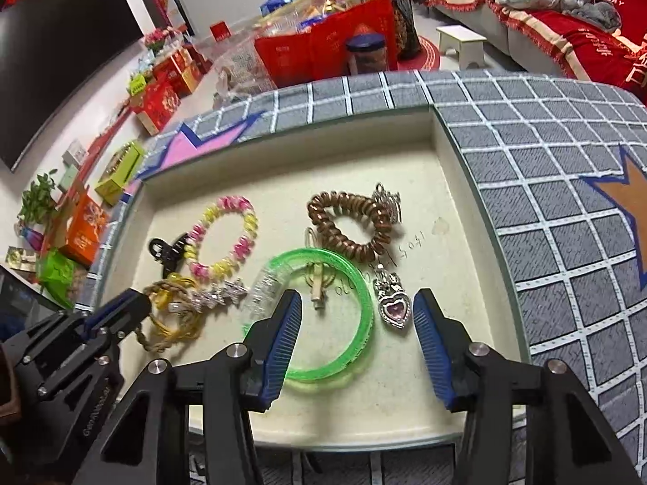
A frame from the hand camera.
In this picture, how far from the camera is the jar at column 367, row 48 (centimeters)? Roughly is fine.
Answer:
Approximately 51 centimeters.
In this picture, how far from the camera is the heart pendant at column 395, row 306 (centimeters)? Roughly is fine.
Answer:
Approximately 14 centimeters.
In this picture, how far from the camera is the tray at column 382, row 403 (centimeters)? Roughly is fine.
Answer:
Approximately 12 centimeters.
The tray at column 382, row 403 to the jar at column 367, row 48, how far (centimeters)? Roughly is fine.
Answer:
My estimate is 61 centimeters.
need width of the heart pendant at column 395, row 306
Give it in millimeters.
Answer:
15 millimeters, roughly.
